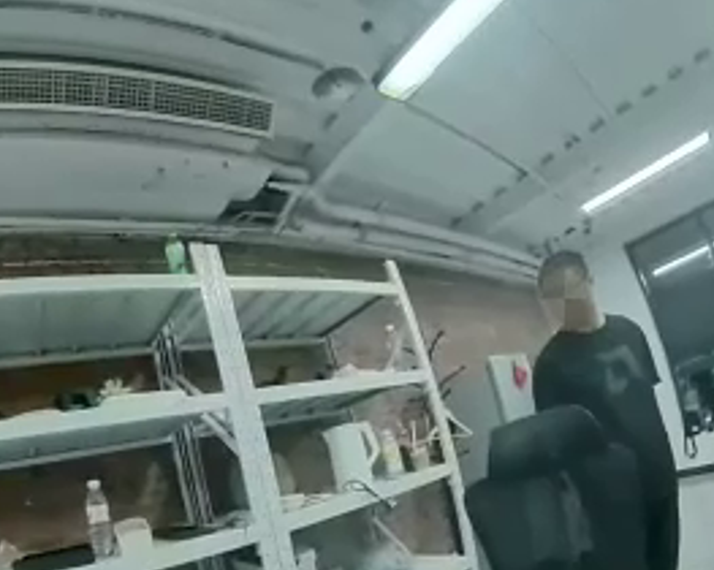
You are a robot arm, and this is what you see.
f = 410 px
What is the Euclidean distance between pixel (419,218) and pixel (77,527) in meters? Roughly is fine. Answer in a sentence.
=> Pixel (419,218) and pixel (77,527) are 3.3 meters apart.
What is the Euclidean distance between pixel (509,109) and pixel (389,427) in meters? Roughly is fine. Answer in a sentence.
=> Pixel (509,109) and pixel (389,427) are 2.1 meters apart.
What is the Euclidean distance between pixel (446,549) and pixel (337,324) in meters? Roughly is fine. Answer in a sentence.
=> Pixel (446,549) and pixel (337,324) are 1.5 meters apart.
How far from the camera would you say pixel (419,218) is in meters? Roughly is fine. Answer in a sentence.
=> Pixel (419,218) sits 3.6 meters from the camera.
